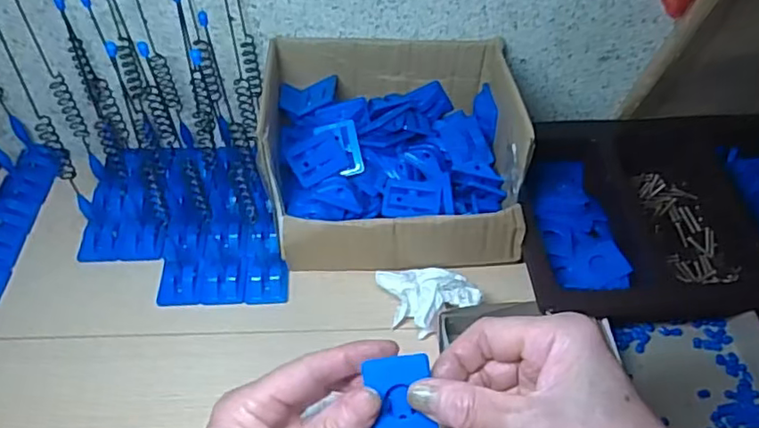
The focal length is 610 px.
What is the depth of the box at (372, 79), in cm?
50.1
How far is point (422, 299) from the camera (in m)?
0.463
